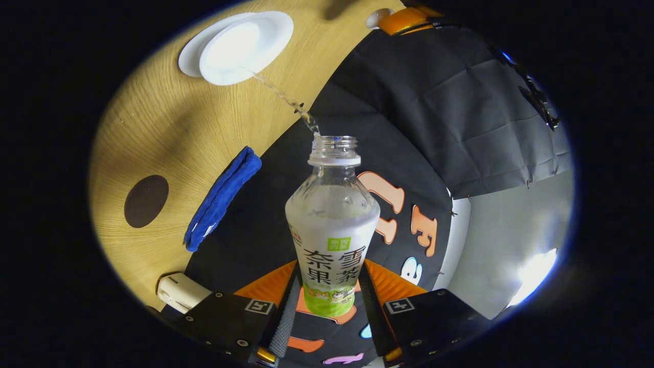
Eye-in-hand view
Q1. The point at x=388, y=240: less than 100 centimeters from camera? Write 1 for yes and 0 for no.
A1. 1

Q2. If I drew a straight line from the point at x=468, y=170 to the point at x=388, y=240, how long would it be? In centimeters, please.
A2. Around 100.0 centimeters

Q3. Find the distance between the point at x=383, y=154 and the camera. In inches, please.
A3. Around 33.0 inches

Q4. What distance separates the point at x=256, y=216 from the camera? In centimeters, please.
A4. Around 48.8 centimeters

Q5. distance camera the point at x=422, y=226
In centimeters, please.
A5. Around 84.4 centimeters

